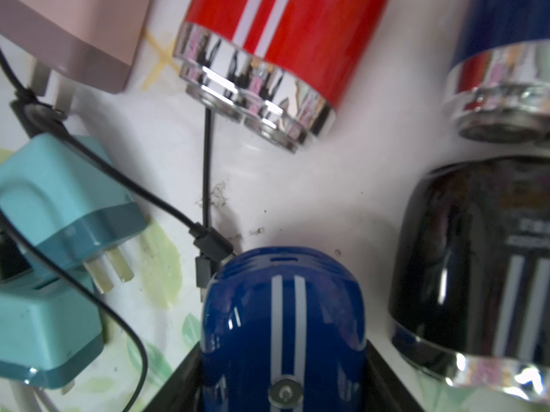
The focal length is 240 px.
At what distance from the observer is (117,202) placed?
107 millimetres

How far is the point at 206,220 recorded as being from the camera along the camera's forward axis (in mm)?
107

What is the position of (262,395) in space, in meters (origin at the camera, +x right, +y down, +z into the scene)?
(-0.003, 0.048, 0.063)

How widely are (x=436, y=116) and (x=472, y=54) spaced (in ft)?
0.075

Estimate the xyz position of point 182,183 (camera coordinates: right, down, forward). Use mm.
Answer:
(-41, -9, 108)

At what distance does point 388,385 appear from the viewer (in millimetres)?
66

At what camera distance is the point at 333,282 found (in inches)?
2.72

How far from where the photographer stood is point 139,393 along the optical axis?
0.123 metres

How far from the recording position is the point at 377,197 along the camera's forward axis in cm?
9.3

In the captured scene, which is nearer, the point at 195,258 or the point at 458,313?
the point at 458,313

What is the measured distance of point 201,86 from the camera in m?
0.072

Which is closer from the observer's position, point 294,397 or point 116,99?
point 294,397

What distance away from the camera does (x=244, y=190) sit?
10.4cm

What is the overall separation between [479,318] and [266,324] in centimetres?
6.0

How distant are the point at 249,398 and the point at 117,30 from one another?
129 mm

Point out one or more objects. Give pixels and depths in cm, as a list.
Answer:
- blue electric shaver [281,323]: 6.3 cm

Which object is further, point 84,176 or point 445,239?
point 84,176

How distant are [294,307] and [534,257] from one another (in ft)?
0.212
